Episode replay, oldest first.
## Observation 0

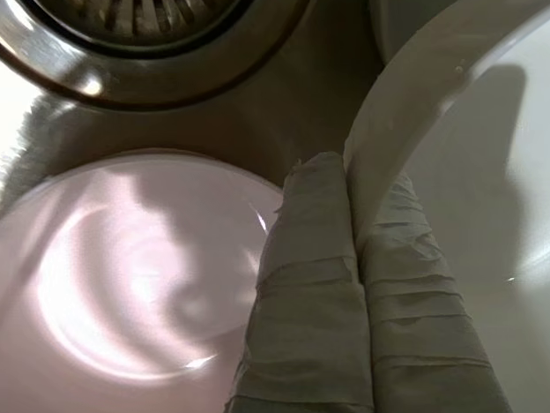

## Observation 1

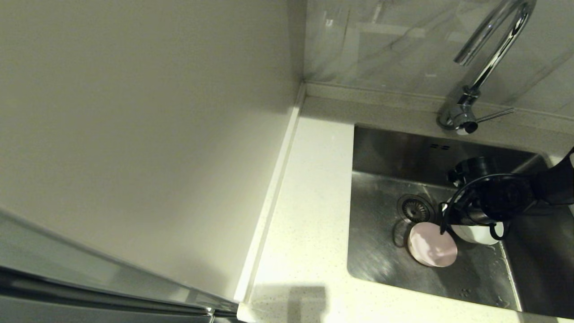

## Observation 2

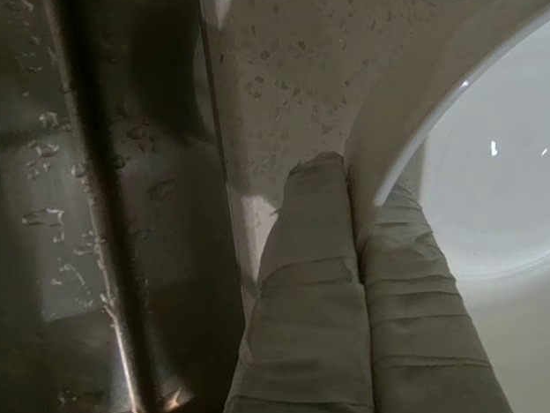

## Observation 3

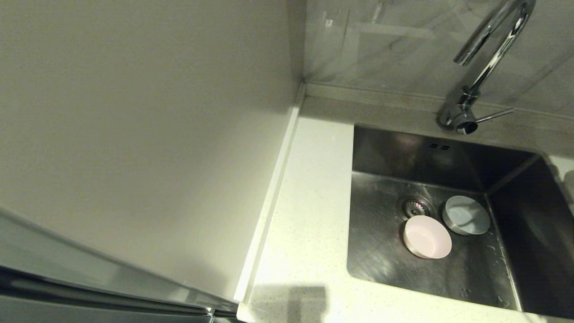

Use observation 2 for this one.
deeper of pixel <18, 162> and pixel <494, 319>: pixel <18, 162>
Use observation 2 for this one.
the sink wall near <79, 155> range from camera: 378mm
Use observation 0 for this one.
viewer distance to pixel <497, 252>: 192mm
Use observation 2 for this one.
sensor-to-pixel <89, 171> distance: 383mm
